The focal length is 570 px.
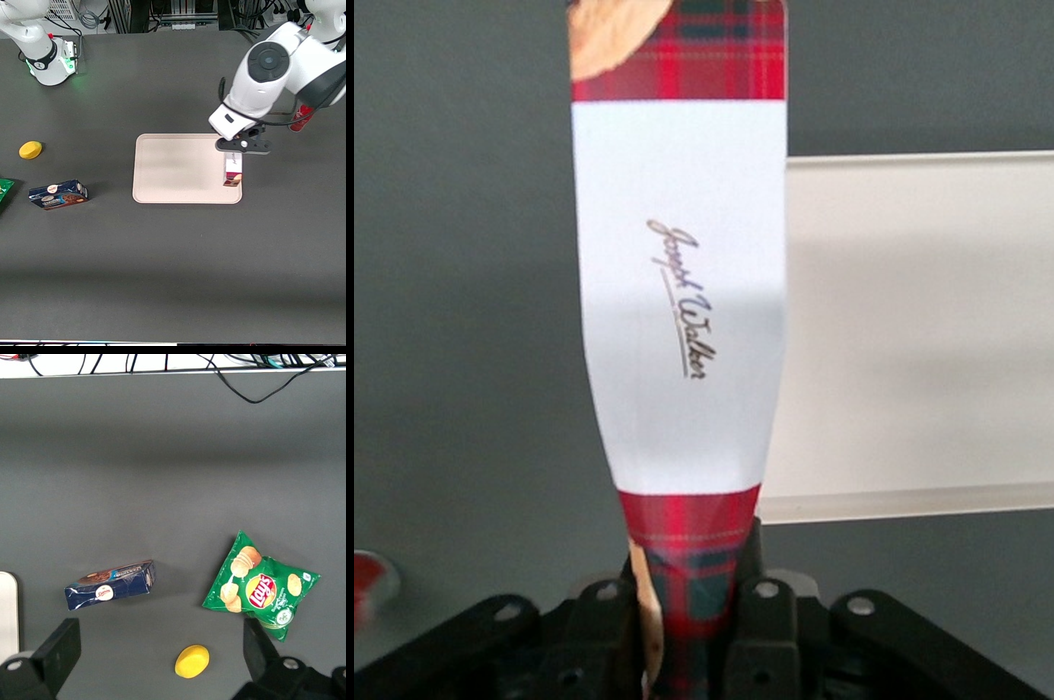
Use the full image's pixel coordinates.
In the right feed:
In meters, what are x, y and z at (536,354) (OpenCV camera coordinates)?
(-0.121, 0.004, 0.418)

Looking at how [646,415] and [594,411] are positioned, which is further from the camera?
[594,411]

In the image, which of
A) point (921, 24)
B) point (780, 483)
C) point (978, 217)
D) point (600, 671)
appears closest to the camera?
point (600, 671)

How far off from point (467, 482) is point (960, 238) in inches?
15.95

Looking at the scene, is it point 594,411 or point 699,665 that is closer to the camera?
point 699,665

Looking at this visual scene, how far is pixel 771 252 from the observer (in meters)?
0.113

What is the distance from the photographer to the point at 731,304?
114 mm

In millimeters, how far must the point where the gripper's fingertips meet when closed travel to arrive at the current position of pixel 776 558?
308

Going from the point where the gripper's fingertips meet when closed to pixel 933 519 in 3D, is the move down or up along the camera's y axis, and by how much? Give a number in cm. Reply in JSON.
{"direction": "down", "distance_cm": 7.9}

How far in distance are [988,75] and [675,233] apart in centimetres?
34.3

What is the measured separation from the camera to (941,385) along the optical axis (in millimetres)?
408

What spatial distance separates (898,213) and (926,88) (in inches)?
3.14

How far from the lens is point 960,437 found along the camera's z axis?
416 millimetres

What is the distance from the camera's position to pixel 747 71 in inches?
4.21

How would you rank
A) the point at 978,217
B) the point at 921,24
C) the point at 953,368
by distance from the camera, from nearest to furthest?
the point at 921,24 < the point at 978,217 < the point at 953,368

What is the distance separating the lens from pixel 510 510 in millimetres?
449

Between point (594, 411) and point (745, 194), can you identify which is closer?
point (745, 194)

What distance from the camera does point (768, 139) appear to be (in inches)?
4.30

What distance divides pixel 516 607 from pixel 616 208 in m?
0.080

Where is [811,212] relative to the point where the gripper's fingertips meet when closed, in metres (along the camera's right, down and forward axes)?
(0.075, -0.148, 0.218)

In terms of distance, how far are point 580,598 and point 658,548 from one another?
0.72 inches

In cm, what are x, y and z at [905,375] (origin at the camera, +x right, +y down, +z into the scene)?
(14.9, 1.9, 40.7)

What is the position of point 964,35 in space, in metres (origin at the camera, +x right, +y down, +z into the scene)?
(0.165, -0.199, 0.349)

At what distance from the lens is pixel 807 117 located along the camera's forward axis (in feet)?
1.203

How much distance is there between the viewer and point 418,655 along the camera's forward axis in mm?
99

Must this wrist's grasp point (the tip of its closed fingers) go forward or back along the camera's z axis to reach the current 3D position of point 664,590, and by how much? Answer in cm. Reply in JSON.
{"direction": "back", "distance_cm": 3.9}

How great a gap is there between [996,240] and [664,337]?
0.345 m
